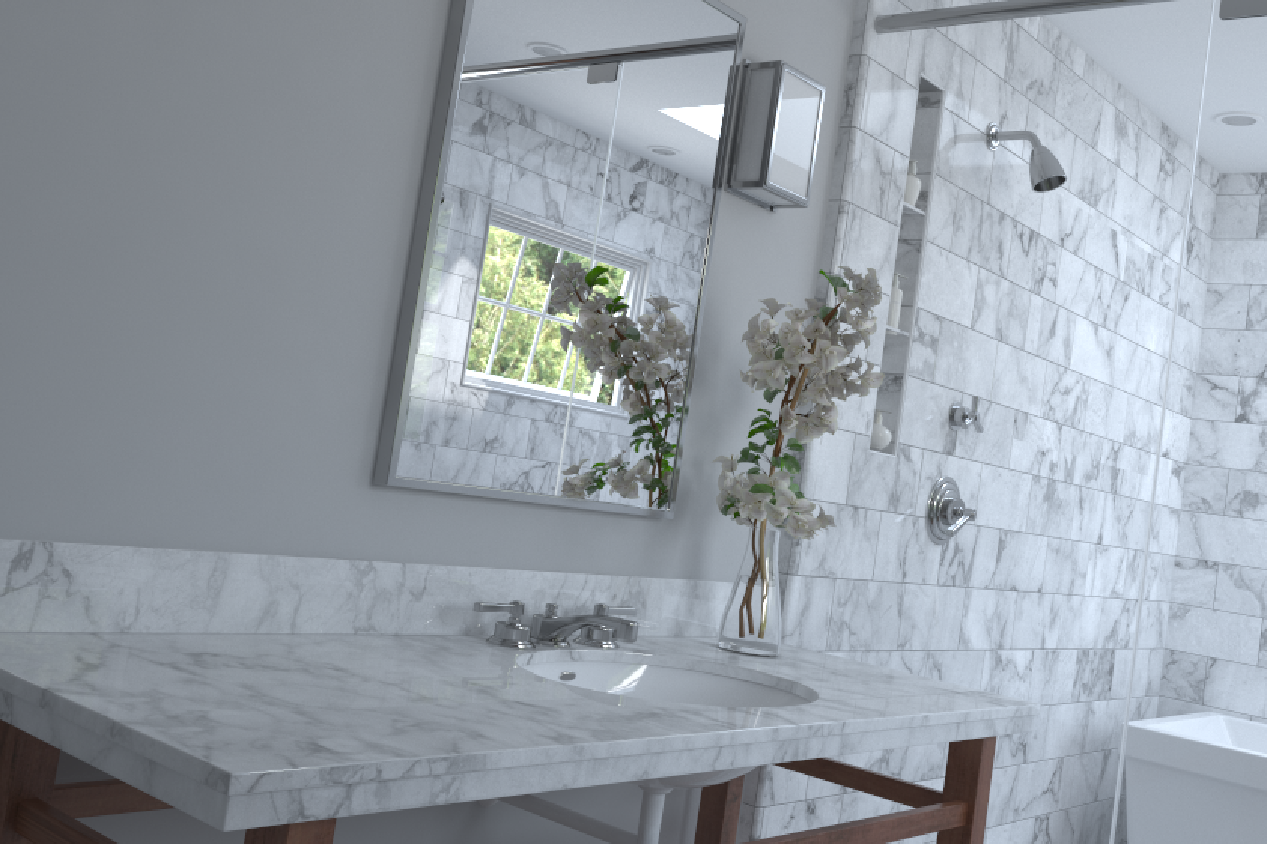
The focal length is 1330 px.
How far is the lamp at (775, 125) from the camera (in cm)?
265.7
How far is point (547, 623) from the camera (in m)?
2.154
